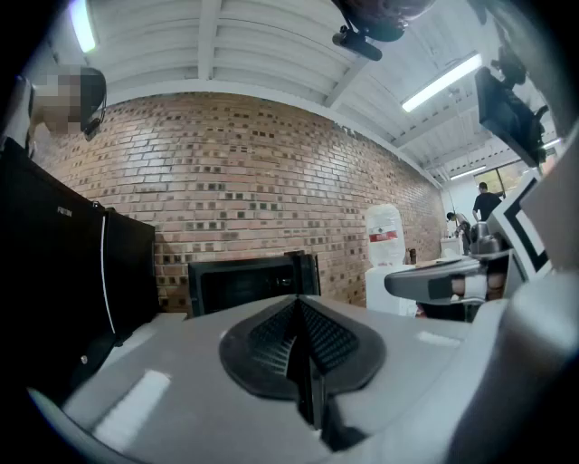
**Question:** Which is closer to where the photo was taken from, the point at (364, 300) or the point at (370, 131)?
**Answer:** The point at (364, 300).

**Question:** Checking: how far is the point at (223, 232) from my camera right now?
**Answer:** 70.7 centimeters.

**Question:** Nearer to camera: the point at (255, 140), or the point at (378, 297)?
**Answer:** The point at (378, 297).

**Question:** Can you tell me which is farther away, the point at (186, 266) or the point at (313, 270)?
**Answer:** The point at (186, 266).

